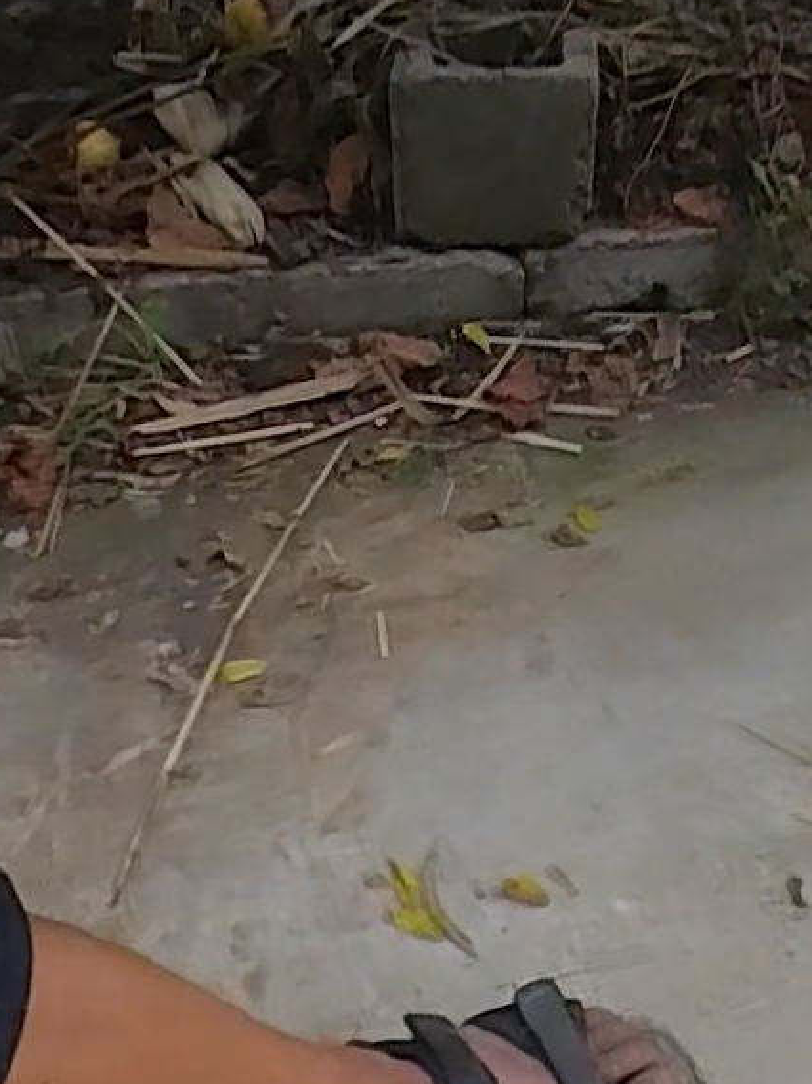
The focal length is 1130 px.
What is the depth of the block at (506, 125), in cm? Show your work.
Edge pixels: (565, 33), (563, 240)
Actual size ~ 22.2 cm
Apparent size = sqrt((565 - 563)**2 + (240 - 33)**2) = 207 px
Distance from the camera = focal length * actual size / apparent size = 1130 * 22.2 / 207 = 121.2 cm
